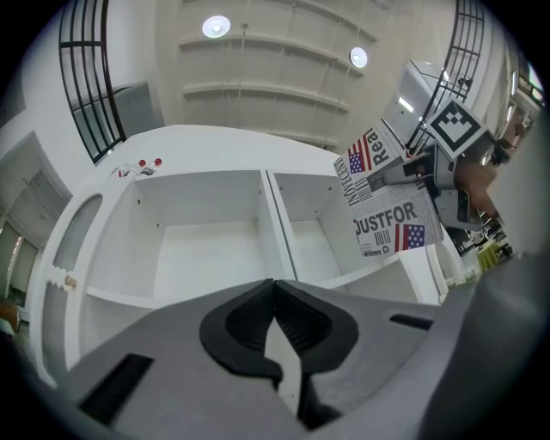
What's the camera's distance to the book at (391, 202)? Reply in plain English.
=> Roughly 20.0 centimetres.
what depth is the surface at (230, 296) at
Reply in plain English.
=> 7.5 centimetres, roughly.
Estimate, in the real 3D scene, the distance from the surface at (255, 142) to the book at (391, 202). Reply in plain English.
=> About 123.5 centimetres, straight-line.
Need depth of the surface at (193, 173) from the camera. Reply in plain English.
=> Looks like 32.0 centimetres.
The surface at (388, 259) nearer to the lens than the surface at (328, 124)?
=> Yep.
